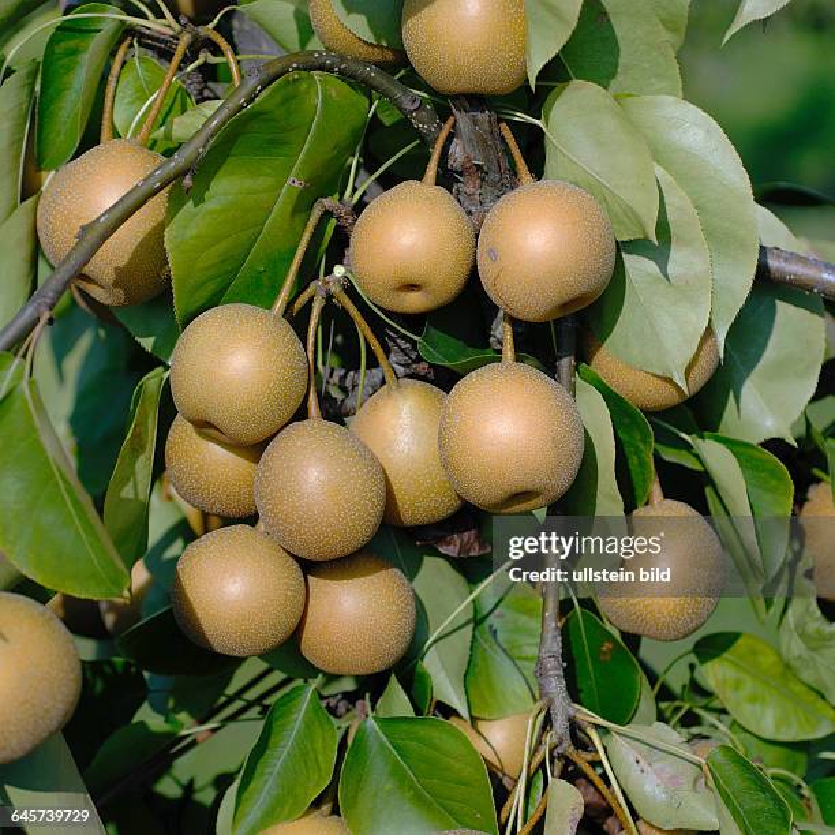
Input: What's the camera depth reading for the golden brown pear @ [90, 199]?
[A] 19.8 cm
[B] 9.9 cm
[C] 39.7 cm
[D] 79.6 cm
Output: [D]
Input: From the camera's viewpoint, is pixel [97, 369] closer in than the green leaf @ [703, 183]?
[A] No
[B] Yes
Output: [A]
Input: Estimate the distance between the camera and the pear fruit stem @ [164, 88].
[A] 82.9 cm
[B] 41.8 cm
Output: [A]
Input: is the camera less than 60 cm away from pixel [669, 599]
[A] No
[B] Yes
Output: [A]
